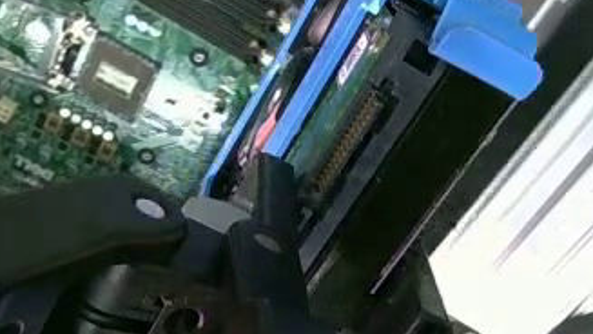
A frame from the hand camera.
**Question:** Ignore everything else; how wide is the processor chip @ (116, 78) in centimeters?
**Answer:** 4 centimeters

**Question:** What's the depth of the processor chip @ (116, 78) in this frame in centimeters?
**Answer:** 44 centimeters

